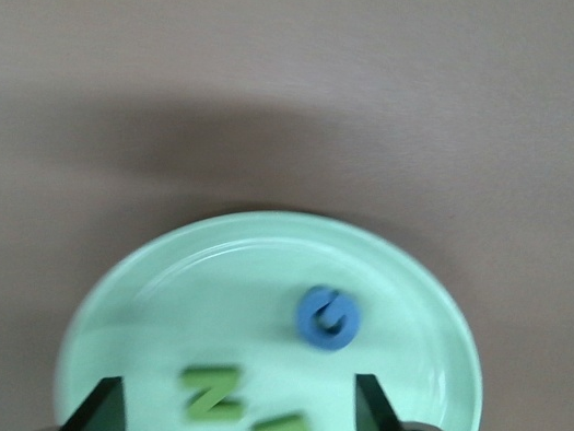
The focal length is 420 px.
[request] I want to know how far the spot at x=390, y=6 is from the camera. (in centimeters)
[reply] About 18.1 centimeters.
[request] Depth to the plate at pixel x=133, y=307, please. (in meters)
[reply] About 0.200 meters.
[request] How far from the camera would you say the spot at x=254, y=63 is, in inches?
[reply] About 7.3 inches.
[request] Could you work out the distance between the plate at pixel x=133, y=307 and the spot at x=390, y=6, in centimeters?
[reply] About 17.7 centimeters.
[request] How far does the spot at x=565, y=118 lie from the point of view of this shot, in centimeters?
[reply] About 19.2 centimeters.
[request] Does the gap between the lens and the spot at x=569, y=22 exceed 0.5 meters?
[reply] No.
